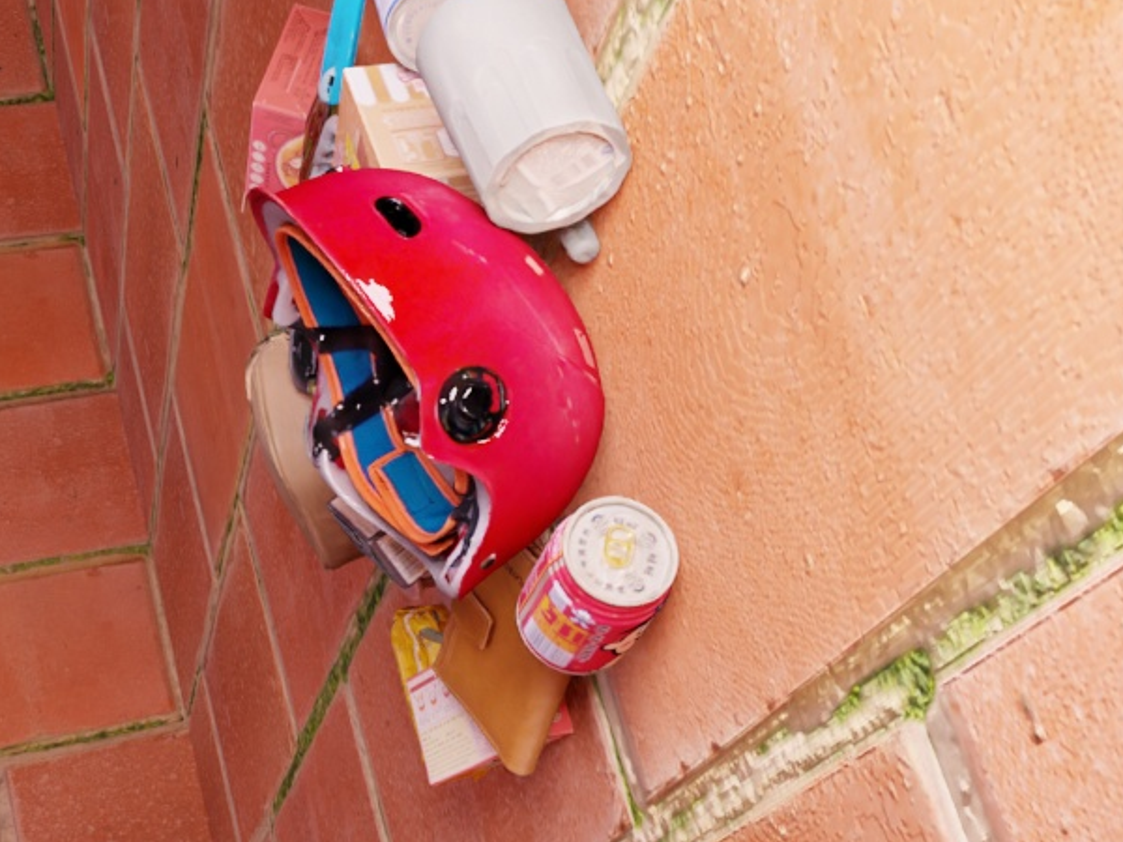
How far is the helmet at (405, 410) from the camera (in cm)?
91.8
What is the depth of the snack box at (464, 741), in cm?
112.9
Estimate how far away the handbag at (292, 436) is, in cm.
134.1
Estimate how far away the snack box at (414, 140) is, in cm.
100.3
